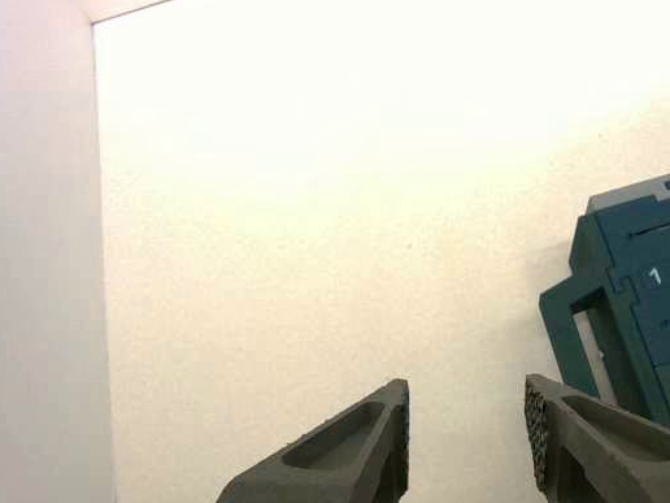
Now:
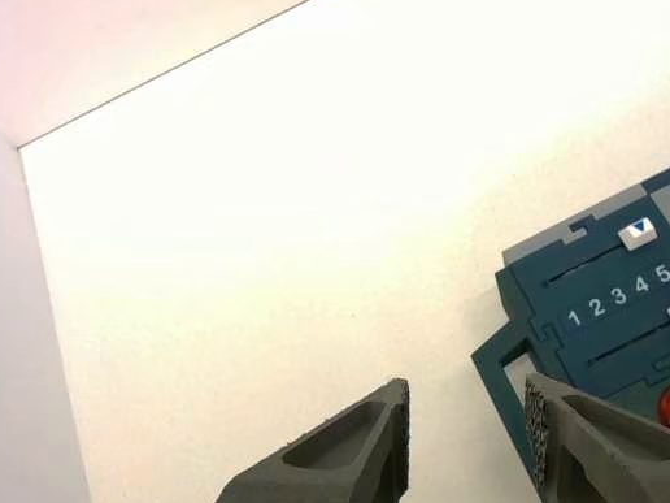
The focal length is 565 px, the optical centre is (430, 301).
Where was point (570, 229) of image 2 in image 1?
[665, 186]
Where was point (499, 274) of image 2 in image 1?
[582, 219]
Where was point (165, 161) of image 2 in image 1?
[240, 62]
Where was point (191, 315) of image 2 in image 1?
[242, 218]
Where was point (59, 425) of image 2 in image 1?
[90, 303]
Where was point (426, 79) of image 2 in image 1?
[524, 25]
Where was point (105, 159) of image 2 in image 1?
[179, 49]
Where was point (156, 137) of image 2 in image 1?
[235, 36]
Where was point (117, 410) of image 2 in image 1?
[151, 299]
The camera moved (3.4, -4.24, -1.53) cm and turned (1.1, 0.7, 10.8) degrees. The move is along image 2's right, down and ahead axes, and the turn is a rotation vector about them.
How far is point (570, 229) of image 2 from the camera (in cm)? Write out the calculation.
In image 1: (665, 186)
Lens distortion: small
Without the rotation = (665, 186) rotated by (-1.1, -0.7, -10.8) degrees = (632, 157)
Parallax in y = 157 - 229 = -72 px
Pixels from centre = 157 - 301 = -144 px
Depth = (focal length * move down - pixels from centre * move ahead) / parallax = (565 * (-4.24) - (-144) * (-1.53)) / (-72) = (-2395.6 - 220.32) / (-72) = -2615.92 / (-72) = 36.3 cm
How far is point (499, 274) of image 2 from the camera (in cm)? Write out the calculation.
In image 1: (582, 219)
Lens distortion: small
Without the rotation = (582, 219) rotated by (-1.1, -0.7, -10.8) degrees = (557, 204)
Parallax in y = 204 - 274 = -70 px
Pixels from centre = 204 - 301 = -97 px
Depth = (focal length * move down - pixels from centre * move ahead) / parallax = (565 * (-4.24) - (-97) * (-1.53)) / (-70) = (-2395.6 - 148.41) / (-70) = -2544.01 / (-70) = 36.3 cm
